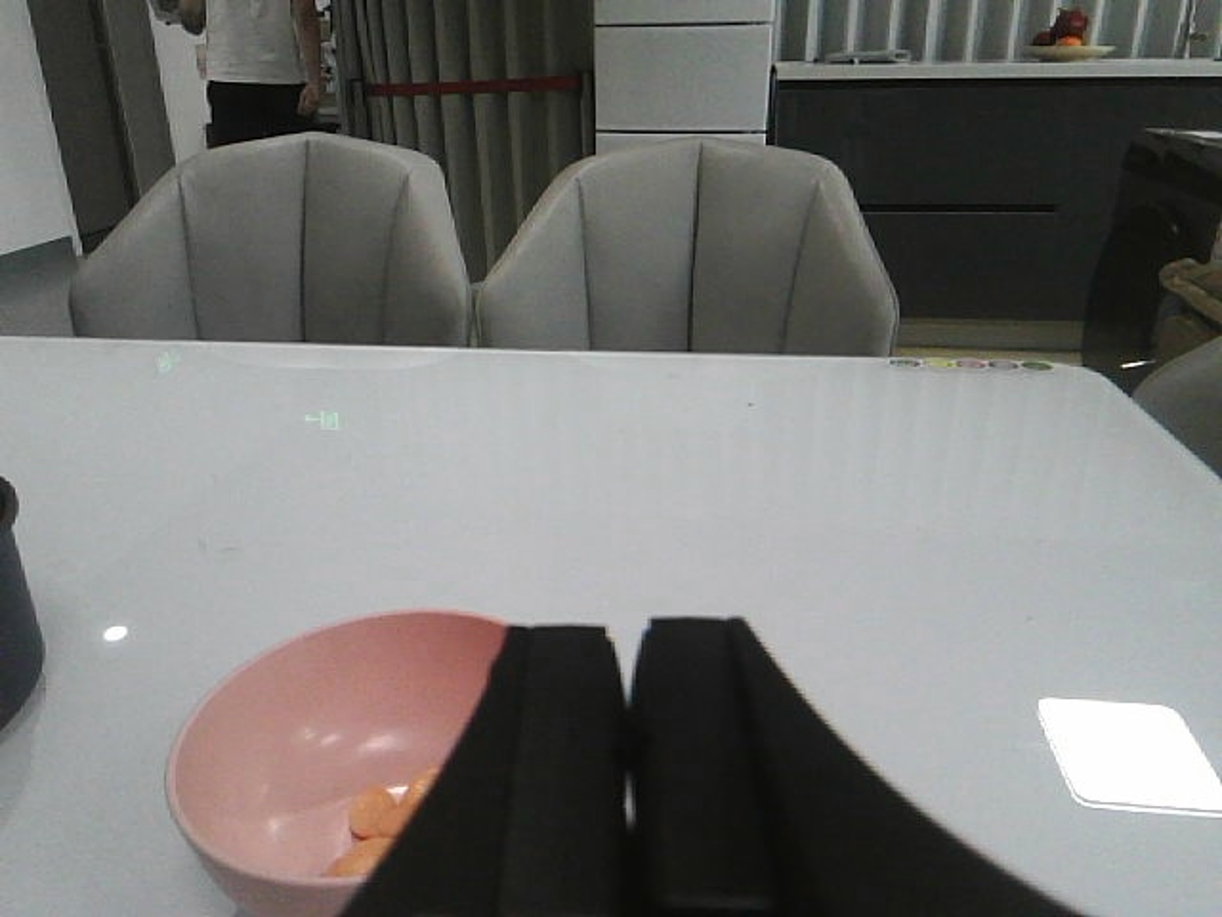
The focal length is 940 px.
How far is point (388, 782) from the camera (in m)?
0.36
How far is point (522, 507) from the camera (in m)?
0.59
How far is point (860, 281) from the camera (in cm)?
102.1
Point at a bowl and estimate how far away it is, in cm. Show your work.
Pixel: (358, 705)
Opposite edges: (235, 673), (400, 786)
Size in the image = sqrt((400 - 235)^2 + (786 - 673)^2) = 200 px
Actual size ≈ 7.7 cm
Distance from the camera = focal length * actual size / size in the image = 940 * 7.7 / 200 = 36.2 cm
